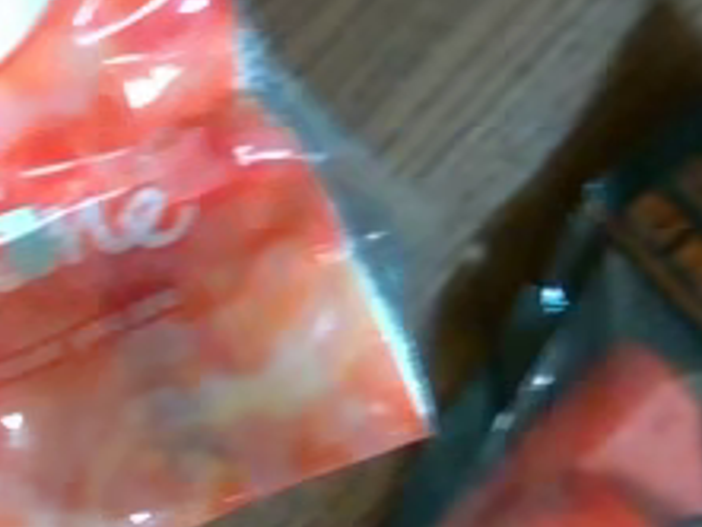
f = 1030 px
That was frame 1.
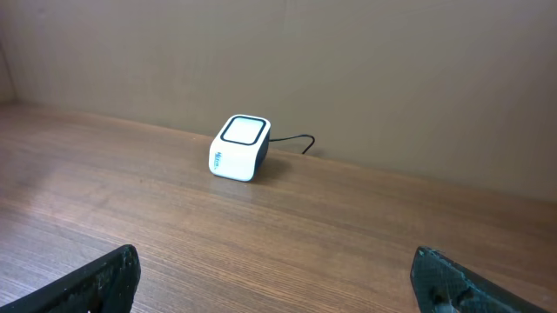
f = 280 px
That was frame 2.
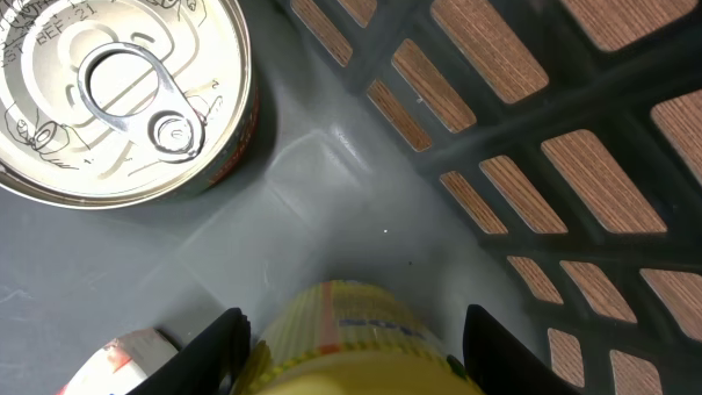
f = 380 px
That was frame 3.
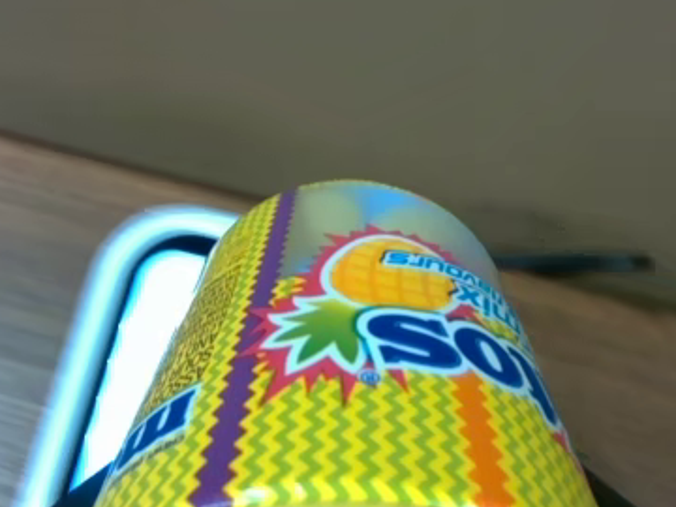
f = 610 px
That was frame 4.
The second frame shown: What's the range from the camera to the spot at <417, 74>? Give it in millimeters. 528 mm
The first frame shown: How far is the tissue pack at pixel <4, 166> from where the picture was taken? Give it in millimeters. 85 mm
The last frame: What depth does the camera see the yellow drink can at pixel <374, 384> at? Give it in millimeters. 62 mm
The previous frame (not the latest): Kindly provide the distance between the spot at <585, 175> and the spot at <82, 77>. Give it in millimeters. 126 mm
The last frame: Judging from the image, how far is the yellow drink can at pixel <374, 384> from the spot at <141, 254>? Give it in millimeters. 114 mm
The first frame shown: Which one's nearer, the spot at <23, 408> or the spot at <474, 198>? the spot at <23, 408>
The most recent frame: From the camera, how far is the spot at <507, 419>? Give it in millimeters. 63 mm
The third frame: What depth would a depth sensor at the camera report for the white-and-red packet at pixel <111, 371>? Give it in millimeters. 107 mm
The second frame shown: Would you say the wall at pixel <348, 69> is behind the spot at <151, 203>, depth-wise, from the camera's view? yep
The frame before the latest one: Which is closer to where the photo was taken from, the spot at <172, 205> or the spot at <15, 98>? the spot at <15, 98>
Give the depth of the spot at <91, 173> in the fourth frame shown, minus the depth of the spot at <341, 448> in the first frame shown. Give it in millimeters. 190 mm
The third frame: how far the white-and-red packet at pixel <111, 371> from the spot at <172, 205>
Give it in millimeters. 51 mm
